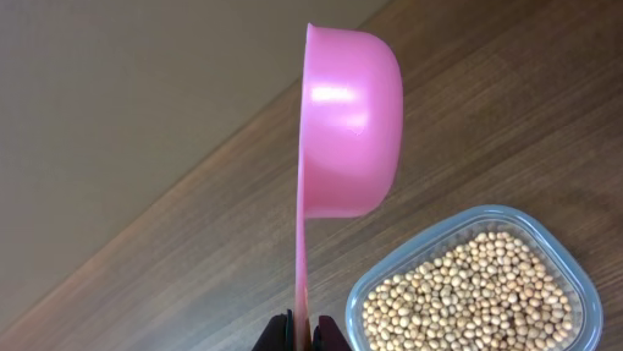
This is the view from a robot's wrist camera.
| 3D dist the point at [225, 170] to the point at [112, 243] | 238 mm. |
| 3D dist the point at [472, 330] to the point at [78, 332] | 572 mm. |
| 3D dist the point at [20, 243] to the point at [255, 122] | 378 mm. |
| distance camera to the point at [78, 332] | 583 mm. |
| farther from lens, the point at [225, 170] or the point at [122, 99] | The point at [225, 170]. |
